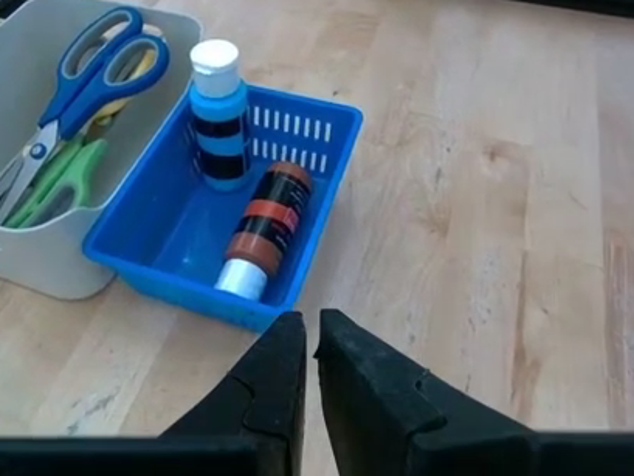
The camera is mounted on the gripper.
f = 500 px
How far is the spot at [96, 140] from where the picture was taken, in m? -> About 0.321 meters.
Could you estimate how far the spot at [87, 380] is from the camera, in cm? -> 26.0 centimeters, roughly.
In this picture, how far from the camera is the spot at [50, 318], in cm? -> The camera is 27.9 centimeters from the spot at [50, 318].
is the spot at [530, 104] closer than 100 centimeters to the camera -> yes
